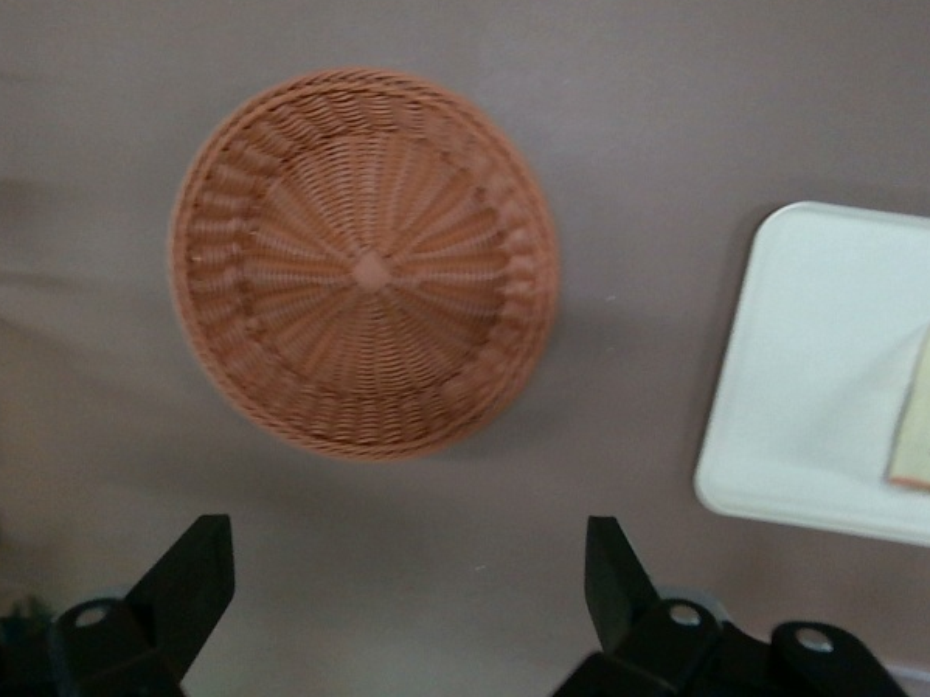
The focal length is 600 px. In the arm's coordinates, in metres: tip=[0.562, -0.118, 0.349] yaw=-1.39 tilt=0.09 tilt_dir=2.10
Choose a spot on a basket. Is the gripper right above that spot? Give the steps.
Basket: pixel (365, 263)
Going straight down, the gripper lands at: (474, 317)
Offset right in the picture ≈ -0.087 m
Offset up in the picture ≈ 0.044 m
Picture right, in the arm's axes = (cos(yaw), sin(yaw)) = (cos(-1.39), sin(-1.39)) = (0.180, -0.984)
Picture up, in the arm's axes = (-sin(yaw), cos(yaw)) = (0.984, 0.180)
Move = offset right · picture right + offset up · picture up = -0.087 · (0.180, -0.984) + 0.044 · (0.984, 0.180) = (0.028, 0.094) m
New position = tip + move = (0.562, -0.118) + (0.028, 0.094) = (0.590, -0.024) m
Distance to move = √(0.028² + 0.094²) = 0.098 m
Lined up (within 0.02 m)? 0.098 ≥ 0.02, so no
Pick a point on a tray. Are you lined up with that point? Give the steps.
Tray: pixel (811, 373)
Going straight down, the gripper lands at: (474, 317)
Offset right in the picture ≈ 0.277 m
Offset up in the picture ≈ -0.050 m
Picture right, in the arm's axes = (cos(yaw), sin(yaw)) = (cos(-1.39), sin(-1.39)) = (0.180, -0.984)
Picture up, in the arm's axes = (-sin(yaw), cos(yaw)) = (0.984, 0.180)
Move = offset right · picture right + offset up · picture up = 0.277 · (0.180, -0.984) + (-0.050) · (0.984, 0.180) = (0.001, -0.282) m
New position = tip + move = (0.562, -0.118) + (0.001, -0.282) = (0.563, -0.400) m
Distance to move = √(0.001² + (-0.282)²) = 0.282 m
Lined up (within 0.02 m)? 0.282 ≥ 0.02, so no
